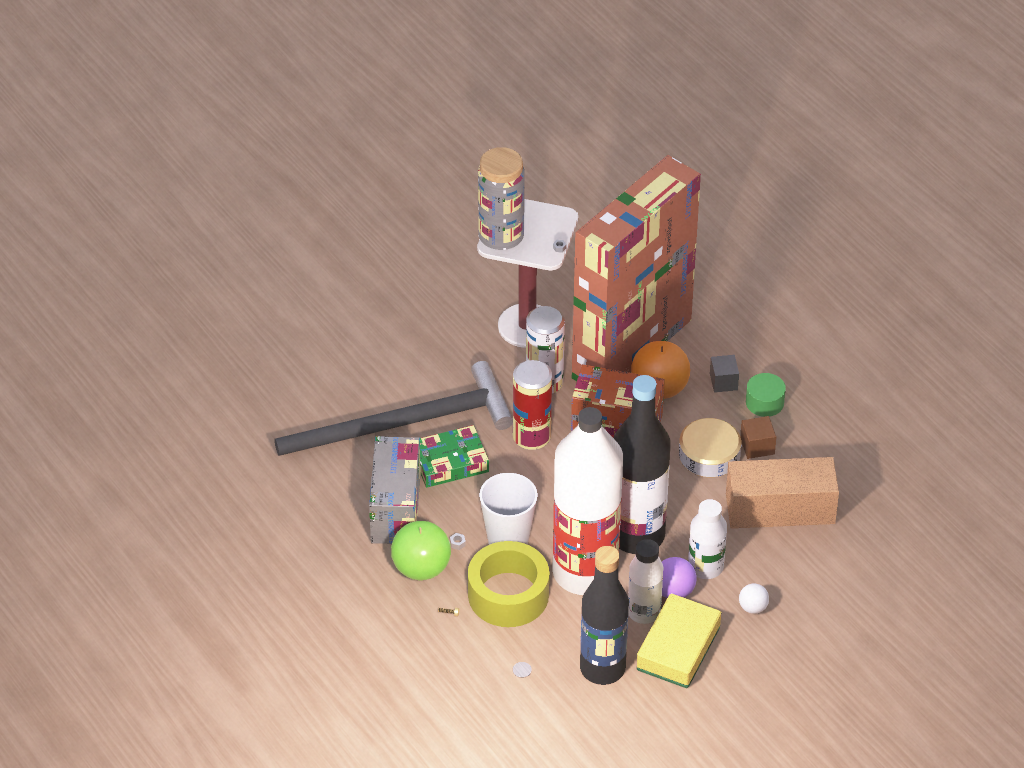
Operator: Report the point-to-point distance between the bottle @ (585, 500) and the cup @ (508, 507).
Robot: about 0.7 ft
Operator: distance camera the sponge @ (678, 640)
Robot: about 14.1 ft
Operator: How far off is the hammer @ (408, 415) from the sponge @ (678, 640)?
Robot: about 1.8 ft
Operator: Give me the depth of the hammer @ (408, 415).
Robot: about 15.0 ft
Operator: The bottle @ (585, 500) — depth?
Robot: about 13.9 ft
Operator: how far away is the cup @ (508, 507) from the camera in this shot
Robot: about 14.6 ft
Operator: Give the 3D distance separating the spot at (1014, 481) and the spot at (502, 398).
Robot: about 2.3 ft
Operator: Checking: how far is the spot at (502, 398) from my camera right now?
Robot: about 15.1 ft
